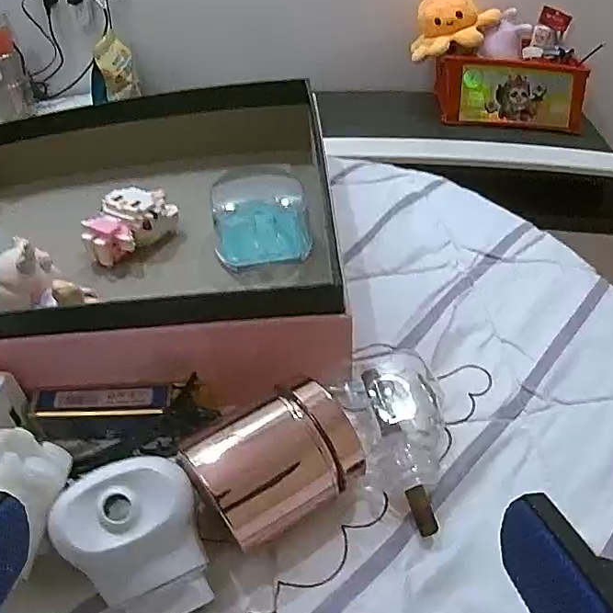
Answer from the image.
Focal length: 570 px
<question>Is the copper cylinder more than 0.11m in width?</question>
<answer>no</answer>
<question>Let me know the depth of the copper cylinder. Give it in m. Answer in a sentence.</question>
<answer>The range from the camera to the copper cylinder is 0.18m.</answer>
